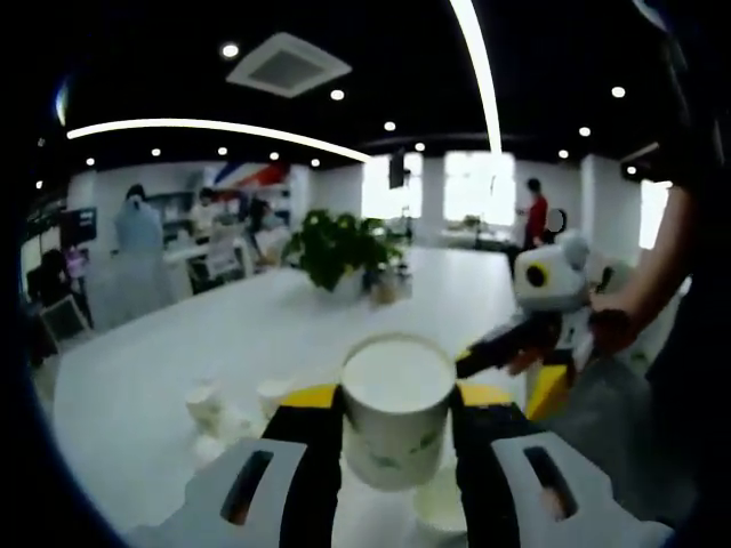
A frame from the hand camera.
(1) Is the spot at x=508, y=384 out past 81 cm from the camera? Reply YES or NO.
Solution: NO
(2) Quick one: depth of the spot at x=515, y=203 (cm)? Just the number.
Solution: 453.4
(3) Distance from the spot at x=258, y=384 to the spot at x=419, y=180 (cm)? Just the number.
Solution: 556.0
